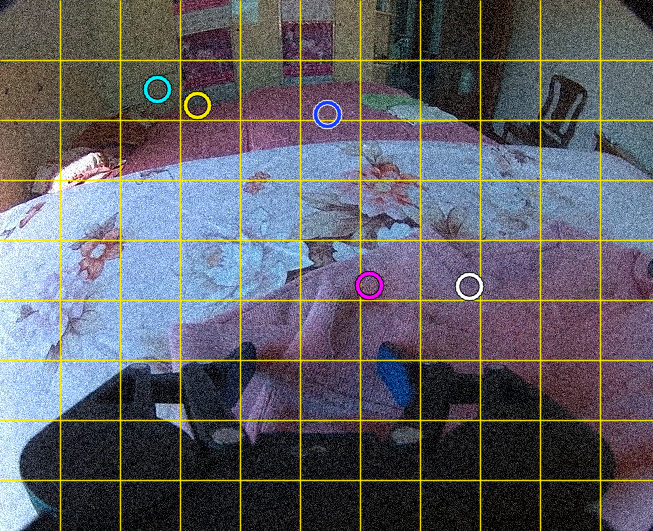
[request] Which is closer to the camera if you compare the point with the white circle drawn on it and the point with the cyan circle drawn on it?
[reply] the point with the white circle drawn on it
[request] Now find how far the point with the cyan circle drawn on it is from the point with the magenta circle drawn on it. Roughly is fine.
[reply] roughly 239 cm
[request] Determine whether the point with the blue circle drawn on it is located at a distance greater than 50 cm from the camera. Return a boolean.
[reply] true
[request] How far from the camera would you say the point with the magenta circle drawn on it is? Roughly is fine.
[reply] roughly 20 cm
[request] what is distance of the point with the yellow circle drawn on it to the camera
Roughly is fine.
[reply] roughly 190 cm
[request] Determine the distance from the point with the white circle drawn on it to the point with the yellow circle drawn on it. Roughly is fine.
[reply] roughly 238 cm
